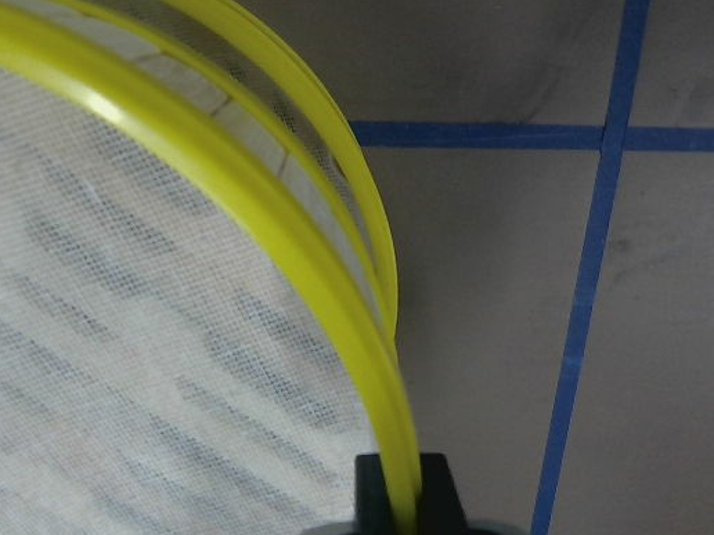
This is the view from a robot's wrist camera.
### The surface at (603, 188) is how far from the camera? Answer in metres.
0.268 m

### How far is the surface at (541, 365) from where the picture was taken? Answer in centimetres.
29.7 cm

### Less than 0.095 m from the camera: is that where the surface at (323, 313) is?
no

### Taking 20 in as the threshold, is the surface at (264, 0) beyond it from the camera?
no

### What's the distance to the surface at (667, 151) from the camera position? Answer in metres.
0.265 m

